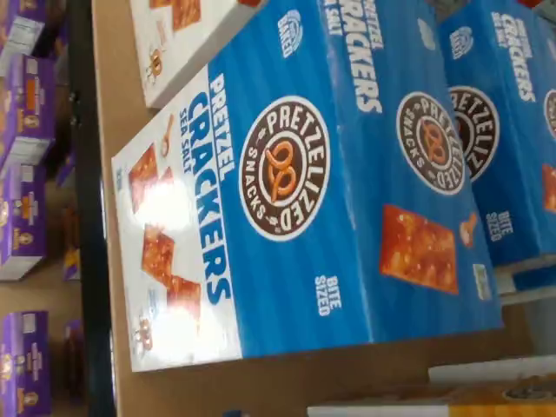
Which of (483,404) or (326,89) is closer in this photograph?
(326,89)

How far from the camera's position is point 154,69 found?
36.9cm

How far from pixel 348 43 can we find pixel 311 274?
85 millimetres

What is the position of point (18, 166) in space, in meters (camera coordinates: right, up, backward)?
(-0.384, 0.074, -0.759)

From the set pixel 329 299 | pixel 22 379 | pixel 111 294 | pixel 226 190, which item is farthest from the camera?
pixel 22 379

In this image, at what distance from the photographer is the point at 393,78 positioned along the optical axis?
7.72 inches

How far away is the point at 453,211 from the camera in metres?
0.20

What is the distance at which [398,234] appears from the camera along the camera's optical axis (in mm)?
176

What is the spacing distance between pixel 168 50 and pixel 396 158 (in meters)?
0.22

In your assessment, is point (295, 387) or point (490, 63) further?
point (295, 387)

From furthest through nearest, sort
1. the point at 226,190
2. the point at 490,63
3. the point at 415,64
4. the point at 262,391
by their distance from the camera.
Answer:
the point at 262,391 > the point at 490,63 > the point at 226,190 > the point at 415,64

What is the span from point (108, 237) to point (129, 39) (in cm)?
15.3

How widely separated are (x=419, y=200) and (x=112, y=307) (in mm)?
225

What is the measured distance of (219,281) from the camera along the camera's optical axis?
23.8 centimetres

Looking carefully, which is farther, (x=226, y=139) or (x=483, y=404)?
(x=483, y=404)

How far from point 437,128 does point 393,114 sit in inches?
0.98

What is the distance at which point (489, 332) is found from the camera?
1.744 feet

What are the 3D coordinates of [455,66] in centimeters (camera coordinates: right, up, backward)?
(9.2, 8.2, -28.4)

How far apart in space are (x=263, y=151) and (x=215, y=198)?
0.132 feet

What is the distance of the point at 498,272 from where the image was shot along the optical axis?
0.982 ft

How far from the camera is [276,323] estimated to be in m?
0.20

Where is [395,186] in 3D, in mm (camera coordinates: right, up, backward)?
(38, 11, -182)

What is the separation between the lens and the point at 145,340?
0.31 metres
